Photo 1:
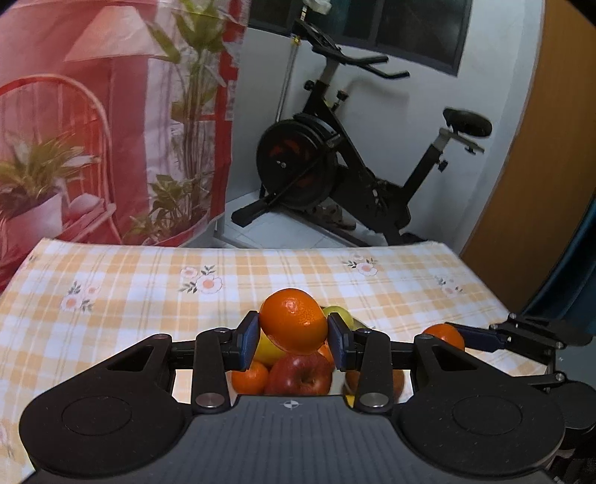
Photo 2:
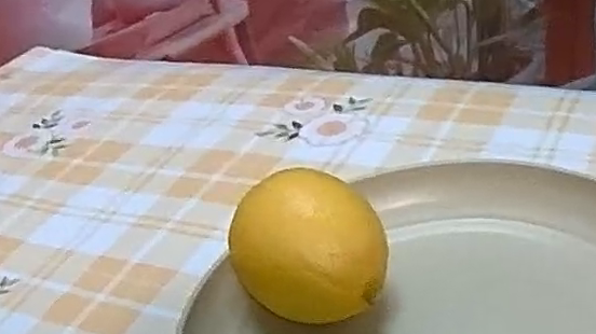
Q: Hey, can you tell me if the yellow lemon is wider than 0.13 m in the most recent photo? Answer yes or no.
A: No.
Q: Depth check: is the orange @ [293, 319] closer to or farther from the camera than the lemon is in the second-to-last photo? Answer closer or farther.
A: Closer.
